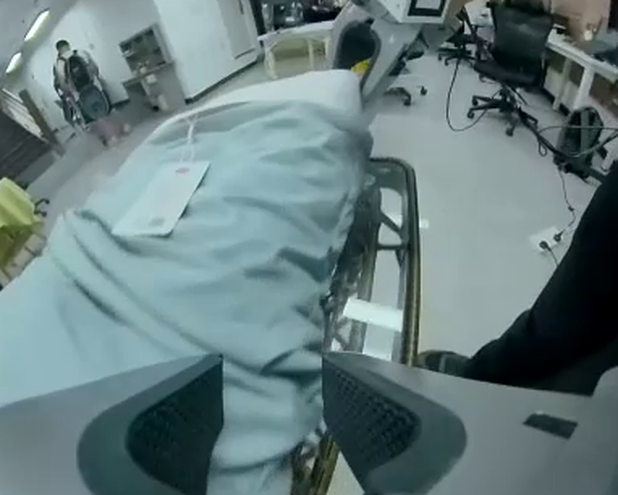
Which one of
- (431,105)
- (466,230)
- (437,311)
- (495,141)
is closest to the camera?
(437,311)

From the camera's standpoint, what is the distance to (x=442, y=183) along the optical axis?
4.427ft

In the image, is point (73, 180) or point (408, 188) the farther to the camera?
point (73, 180)

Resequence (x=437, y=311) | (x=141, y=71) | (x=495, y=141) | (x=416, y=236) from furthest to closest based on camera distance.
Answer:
(x=141, y=71)
(x=495, y=141)
(x=437, y=311)
(x=416, y=236)

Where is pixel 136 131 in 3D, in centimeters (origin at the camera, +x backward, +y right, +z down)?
(-276.7, -245.1, -167.3)

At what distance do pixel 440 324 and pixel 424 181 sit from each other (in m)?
0.85

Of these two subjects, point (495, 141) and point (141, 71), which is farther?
point (141, 71)

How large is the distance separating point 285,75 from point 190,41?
62.99 inches

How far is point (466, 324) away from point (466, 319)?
0.02 m

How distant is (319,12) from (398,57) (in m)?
2.66

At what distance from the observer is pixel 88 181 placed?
2.06 metres

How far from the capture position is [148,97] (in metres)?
2.97

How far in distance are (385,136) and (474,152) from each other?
0.65 metres

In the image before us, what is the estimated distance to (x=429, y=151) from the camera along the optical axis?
1.56 meters

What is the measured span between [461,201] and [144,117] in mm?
4430

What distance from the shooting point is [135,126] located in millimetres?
2949

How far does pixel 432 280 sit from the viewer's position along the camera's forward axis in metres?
1.00

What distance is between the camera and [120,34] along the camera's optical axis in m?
2.25

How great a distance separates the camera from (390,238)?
338 mm

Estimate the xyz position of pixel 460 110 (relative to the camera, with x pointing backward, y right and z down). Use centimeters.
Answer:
(-191.5, 143.0, -123.2)

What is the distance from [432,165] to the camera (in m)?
1.46

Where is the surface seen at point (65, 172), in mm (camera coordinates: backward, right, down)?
(-2433, -3524, -1081)

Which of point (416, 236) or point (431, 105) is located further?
point (431, 105)
